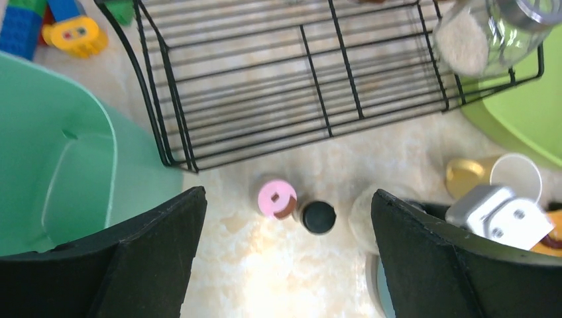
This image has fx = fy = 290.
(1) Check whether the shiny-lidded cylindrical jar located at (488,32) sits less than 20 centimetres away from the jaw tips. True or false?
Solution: False.
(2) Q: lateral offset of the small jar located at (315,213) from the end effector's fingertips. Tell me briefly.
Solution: That's 3.5 centimetres right.
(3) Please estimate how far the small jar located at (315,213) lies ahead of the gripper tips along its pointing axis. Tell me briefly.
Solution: 9.0 centimetres in the pointing direction.
